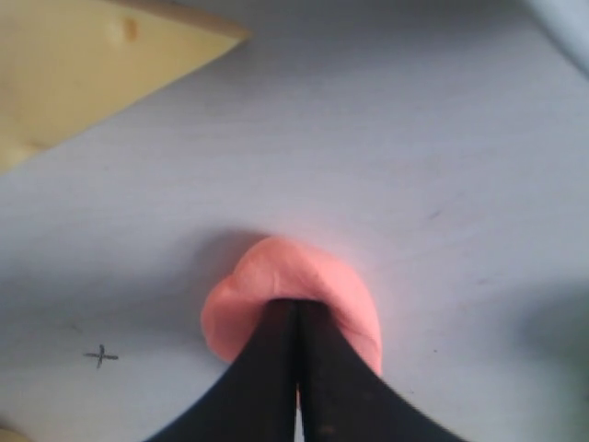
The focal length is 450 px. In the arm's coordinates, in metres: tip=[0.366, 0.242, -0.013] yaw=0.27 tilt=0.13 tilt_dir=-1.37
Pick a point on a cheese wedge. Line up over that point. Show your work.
Cheese wedge: at (84, 64)
Spot straight below the gripper: (298, 300)
Gap right in the image ≈ -0.038 m
Gap up in the image ≈ 0.071 m
Image right, in the arm's axes = (cos(yaw), sin(yaw)) = (cos(0.27), sin(0.27)) = (0.964, 0.267)
Image up, in the arm's axes = (-sin(yaw), cos(yaw)) = (-0.267, 0.964)
Move = gap right * image right + gap up * image up = -0.038 * (0.964, 0.267) + 0.071 * (-0.267, 0.964) = (-0.056, 0.058) m
New position = tip + move = (0.366, 0.242) + (-0.056, 0.058) = (0.310, 0.300) m
Length of the move = sqrt((-0.056)^2 + 0.058^2) = 0.081 m
Lined up before moving (within 0.02 m)? 0.081 >= 0.02, so no
